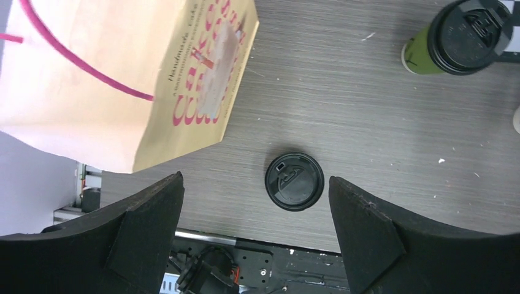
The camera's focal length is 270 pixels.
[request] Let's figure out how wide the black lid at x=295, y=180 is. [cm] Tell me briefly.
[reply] The black lid at x=295, y=180: about 9.2cm.
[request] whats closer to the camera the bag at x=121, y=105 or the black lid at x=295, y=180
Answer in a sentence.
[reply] The bag is nearer.
